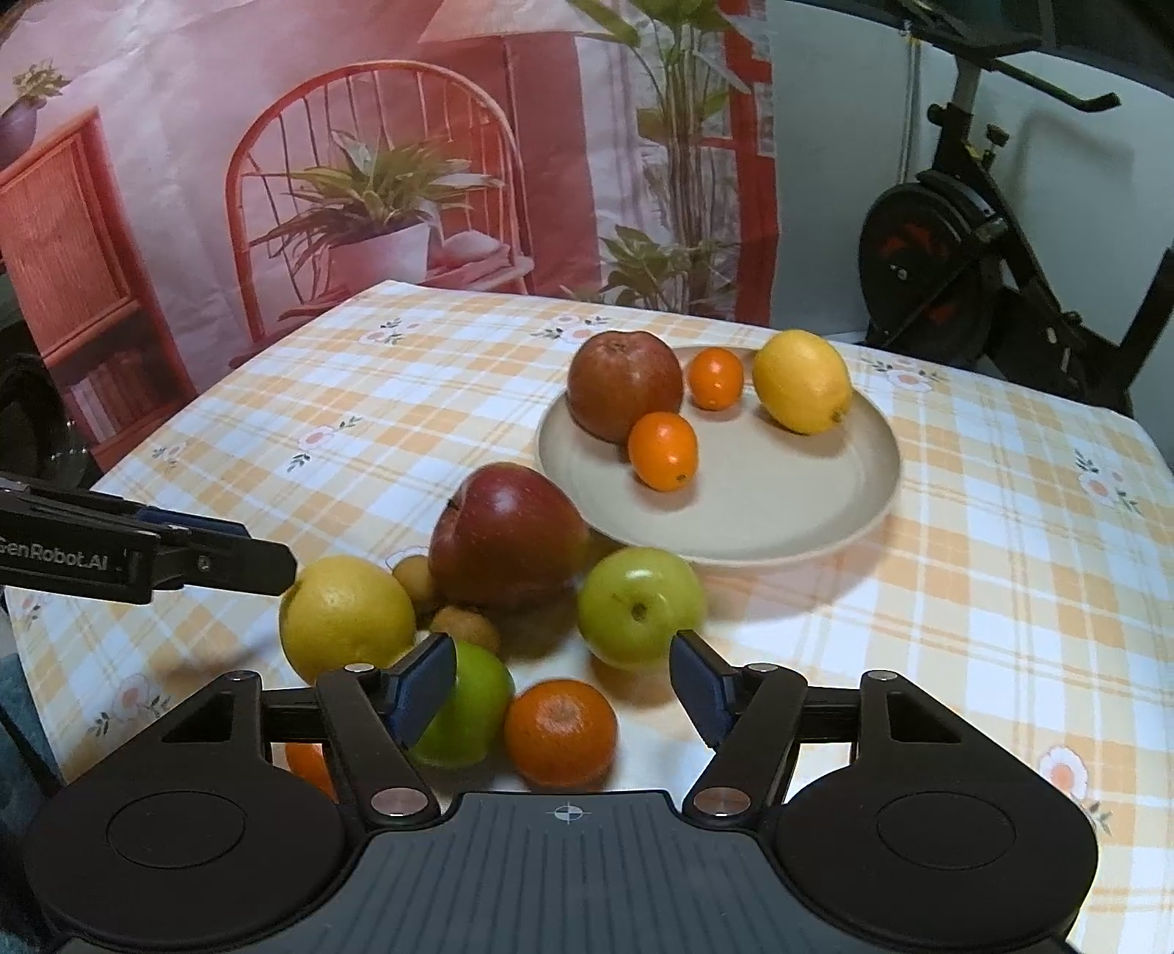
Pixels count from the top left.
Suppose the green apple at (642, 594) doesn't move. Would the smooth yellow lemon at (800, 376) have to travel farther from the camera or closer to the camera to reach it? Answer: Closer
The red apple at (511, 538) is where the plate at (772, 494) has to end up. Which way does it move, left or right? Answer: Left
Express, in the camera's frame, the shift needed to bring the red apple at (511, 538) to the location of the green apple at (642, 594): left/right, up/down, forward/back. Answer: 4.6 centimetres right / 1.9 centimetres down / 1.0 centimetres back
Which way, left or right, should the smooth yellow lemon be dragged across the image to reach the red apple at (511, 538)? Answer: Left
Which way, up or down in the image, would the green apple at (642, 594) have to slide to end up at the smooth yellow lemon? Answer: Up
